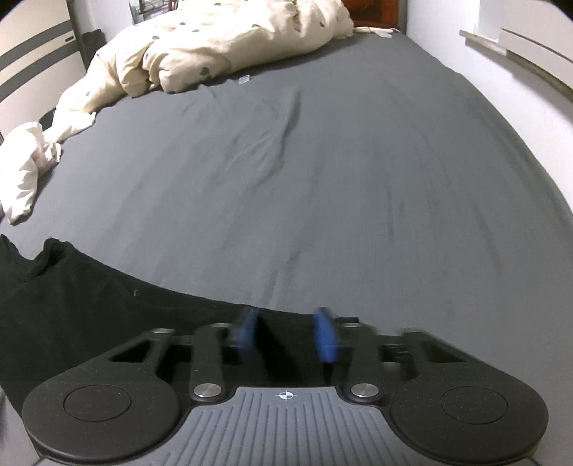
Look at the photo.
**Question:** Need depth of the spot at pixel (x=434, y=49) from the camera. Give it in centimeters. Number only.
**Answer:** 71.3

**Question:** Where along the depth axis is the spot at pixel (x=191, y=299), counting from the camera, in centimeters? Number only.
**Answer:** 16.8

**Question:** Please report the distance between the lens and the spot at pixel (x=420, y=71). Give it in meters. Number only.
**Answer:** 0.507

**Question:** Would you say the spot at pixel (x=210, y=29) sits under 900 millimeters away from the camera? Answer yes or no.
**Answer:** yes

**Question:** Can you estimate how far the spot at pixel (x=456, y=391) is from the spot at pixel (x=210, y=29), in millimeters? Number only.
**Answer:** 728

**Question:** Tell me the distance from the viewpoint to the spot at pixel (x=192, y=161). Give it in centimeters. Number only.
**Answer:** 31.7

